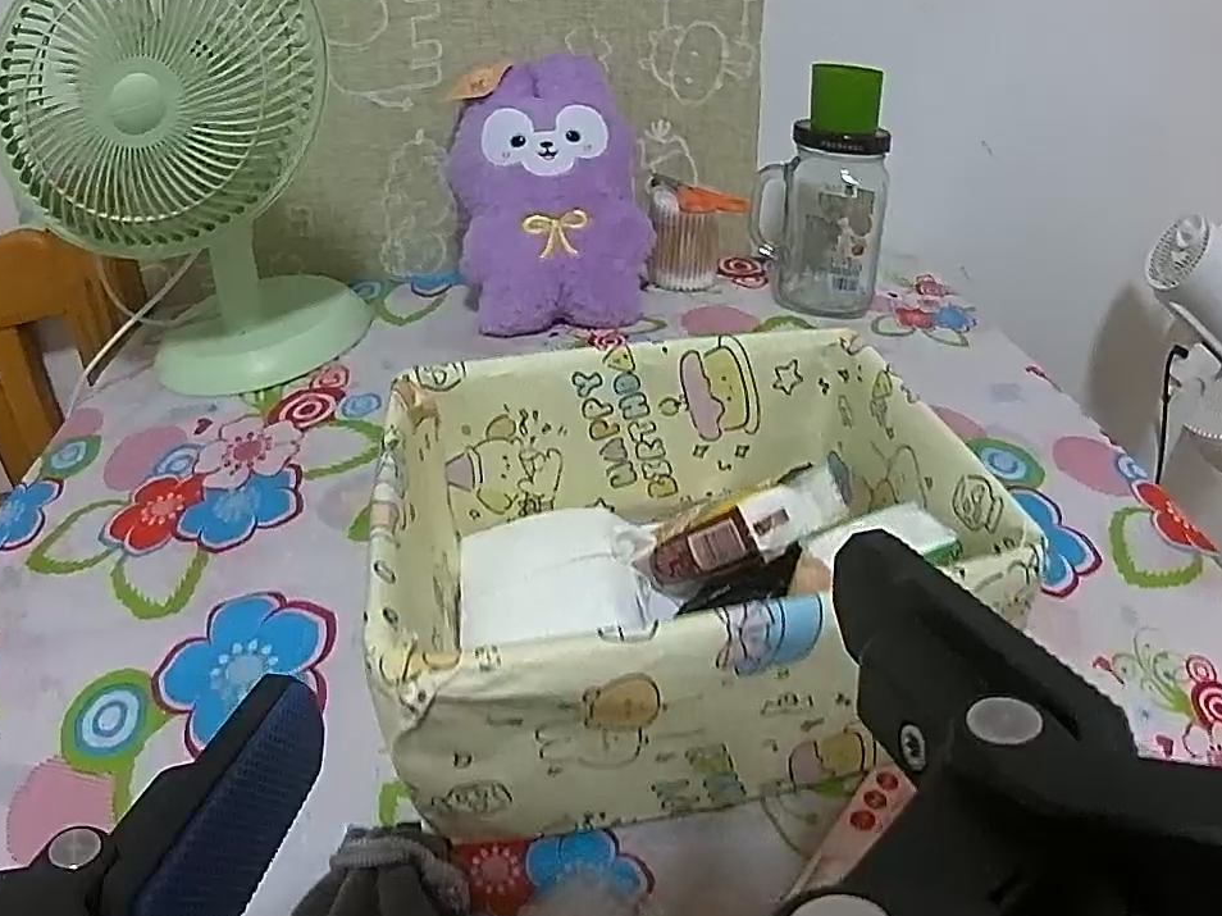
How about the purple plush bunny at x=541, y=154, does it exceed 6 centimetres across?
yes

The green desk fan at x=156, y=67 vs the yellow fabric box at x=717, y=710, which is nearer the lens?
The yellow fabric box is closer to the camera.

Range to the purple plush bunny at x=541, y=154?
Looks like 51.9 centimetres.

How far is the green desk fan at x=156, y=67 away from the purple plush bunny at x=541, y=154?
27.1 centimetres or so.

